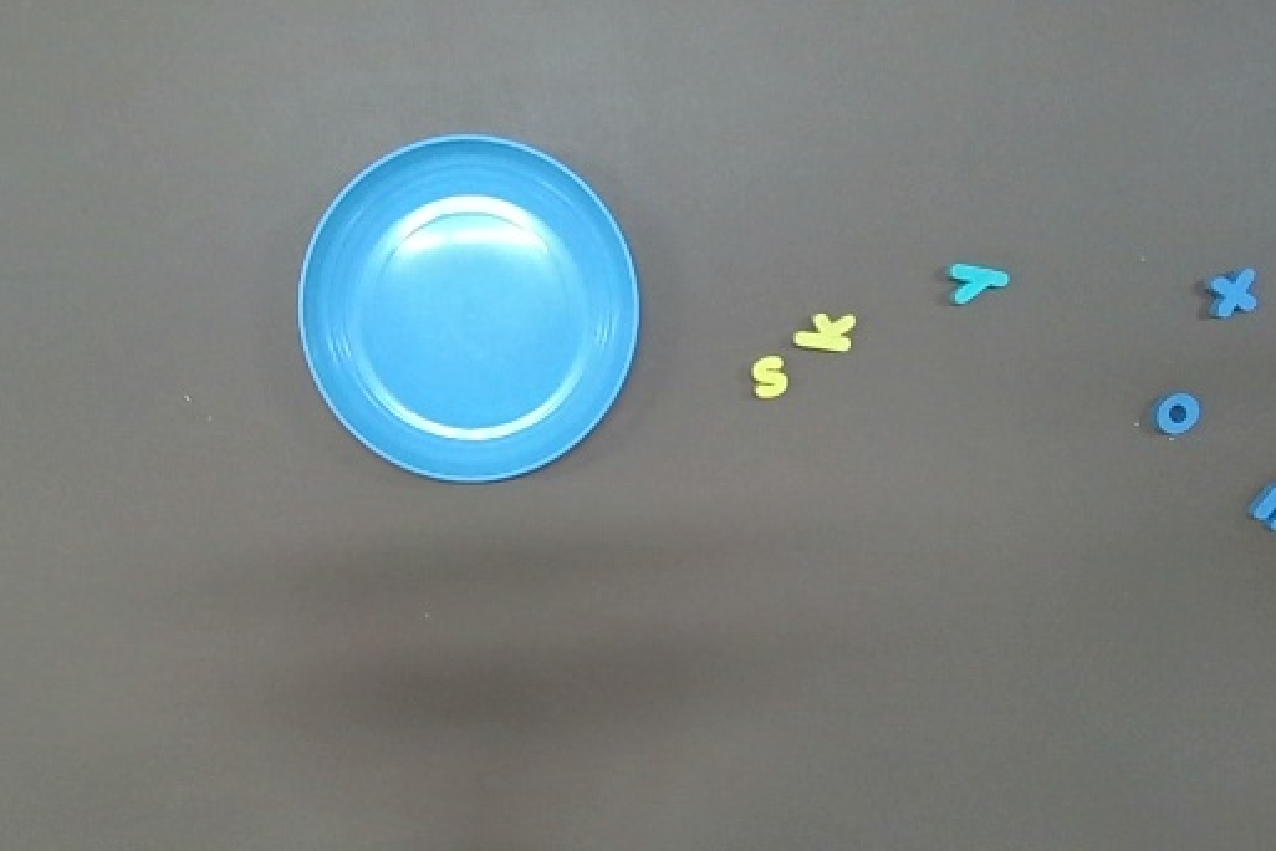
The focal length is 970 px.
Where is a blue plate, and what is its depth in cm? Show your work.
Location: (468, 289)
Edges: (470, 138), (470, 481)
Size in pixels = 481 - 138 = 343 px
True size: about 19.7 cm
Depth = focal length * true size / size in pixels = 970 * 19.7 / 343 = 55.7 cm
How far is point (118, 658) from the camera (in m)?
0.637
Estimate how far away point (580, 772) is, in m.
0.647
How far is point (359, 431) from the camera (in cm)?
57.9
